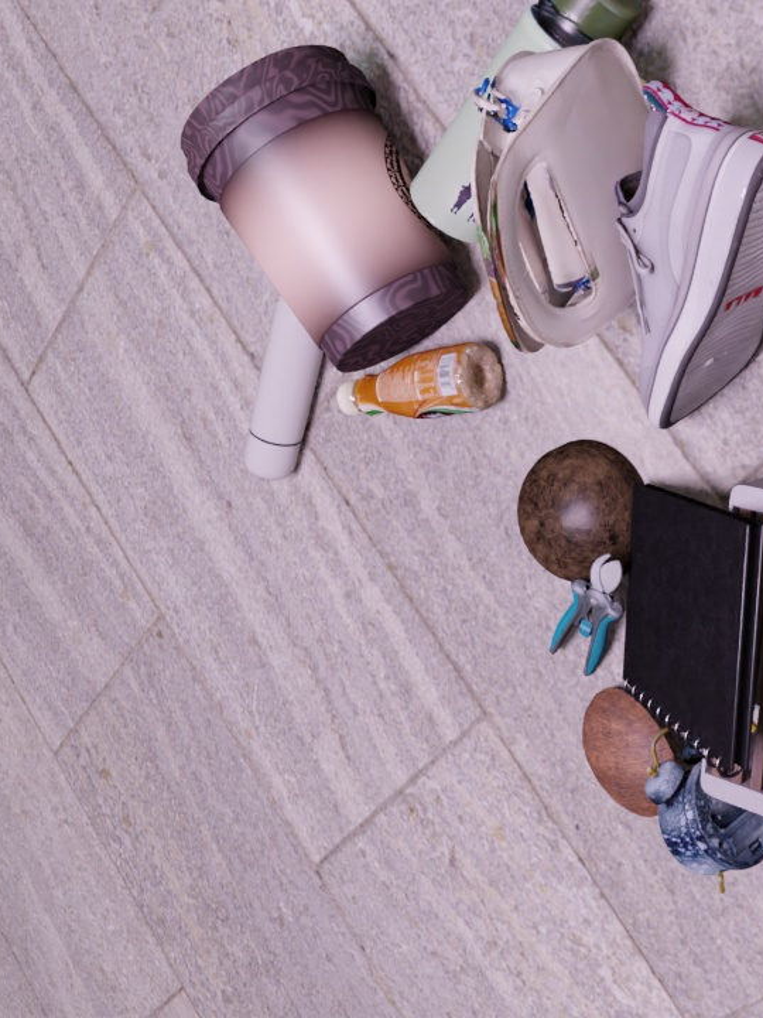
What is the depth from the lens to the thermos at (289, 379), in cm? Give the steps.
Opposite edges: (295, 315), (258, 477)
Physical span across the line of sight ≈ 15.7 cm
Span in the image = √((295 - 258)² + (477 - 315)²) = 166 px
Focal length ≈ 1300 px
Distance from the camera = focal length · physical span / span in the image = 1300 · 15.7 / 166 = 123.0 cm
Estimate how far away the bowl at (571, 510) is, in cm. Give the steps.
Opposite edges: (577, 439), (577, 580)
Physical span across the line of sight ≈ 11.5 cm
Span in the image = 580 - 439 = 141 px
Distance from the camera = focal length · physical span / span in the image = 1300 · 11.5 / 141 = 106.0 cm
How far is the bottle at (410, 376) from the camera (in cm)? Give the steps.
Opposite edges: (336, 396), (504, 372)
Physical span across the line of sight ≈ 14.9 cm
Span in the image = √((504 - 336)² + (396 - 372)²) = 170 px
Distance from the camera = focal length · physical span / span in the image = 1300 · 14.9 / 170 = 113.9 cm
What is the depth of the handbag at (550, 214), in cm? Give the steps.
Opposite edges: (566, 47), (560, 348)
Physical span across the line of sight ≈ 21.3 cm
Span in the image = √((566 - 560)² + (348 - 47)²) = 301 px
Distance from the camera = focal length · physical span / span in the image = 1300 · 21.3 / 301 = 92.0 cm
